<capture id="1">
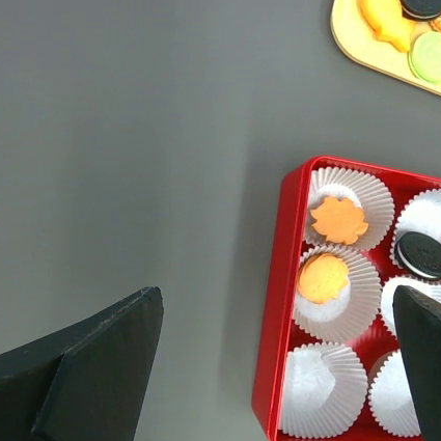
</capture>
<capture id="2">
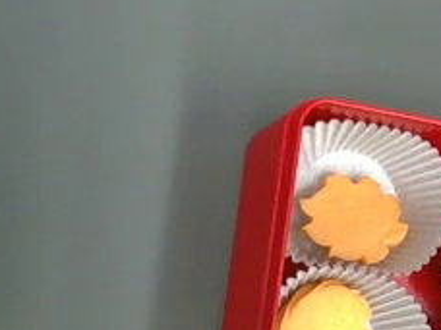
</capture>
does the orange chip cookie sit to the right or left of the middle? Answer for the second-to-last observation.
right
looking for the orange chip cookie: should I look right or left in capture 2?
right
